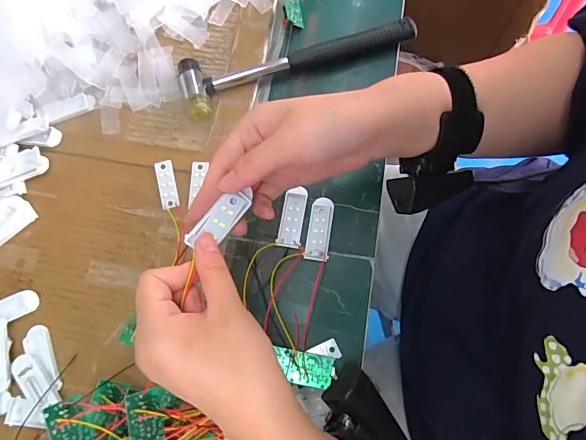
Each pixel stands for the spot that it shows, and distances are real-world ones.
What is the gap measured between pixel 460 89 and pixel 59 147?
36.7cm

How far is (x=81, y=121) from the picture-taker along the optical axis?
402 millimetres

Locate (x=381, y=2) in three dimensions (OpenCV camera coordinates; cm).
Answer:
(9.7, -23.9, 44.2)

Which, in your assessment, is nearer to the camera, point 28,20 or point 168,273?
point 168,273

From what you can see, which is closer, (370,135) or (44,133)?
(370,135)

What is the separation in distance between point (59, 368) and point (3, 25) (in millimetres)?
321

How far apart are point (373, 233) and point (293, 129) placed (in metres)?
0.150

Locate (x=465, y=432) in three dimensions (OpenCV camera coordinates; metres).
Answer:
(0.157, 0.193, 0.366)

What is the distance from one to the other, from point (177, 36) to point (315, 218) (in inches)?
9.66

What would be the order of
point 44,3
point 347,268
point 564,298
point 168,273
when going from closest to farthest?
point 564,298, point 168,273, point 347,268, point 44,3

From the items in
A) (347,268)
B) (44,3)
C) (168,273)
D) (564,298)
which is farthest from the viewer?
(44,3)

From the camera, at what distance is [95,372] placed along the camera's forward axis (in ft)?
1.107

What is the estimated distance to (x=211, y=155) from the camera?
391mm

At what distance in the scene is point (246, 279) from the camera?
0.347m

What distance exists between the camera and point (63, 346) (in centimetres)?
34.6

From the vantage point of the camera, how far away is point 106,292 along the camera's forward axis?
35.8 centimetres

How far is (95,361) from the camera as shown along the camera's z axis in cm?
34.1

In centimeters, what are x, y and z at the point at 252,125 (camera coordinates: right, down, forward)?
(-2.7, -6.4, 27.3)

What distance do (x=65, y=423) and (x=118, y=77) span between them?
31.0 centimetres

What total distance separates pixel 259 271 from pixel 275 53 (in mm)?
228

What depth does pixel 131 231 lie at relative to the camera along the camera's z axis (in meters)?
0.372

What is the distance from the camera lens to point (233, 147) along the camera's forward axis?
0.275m
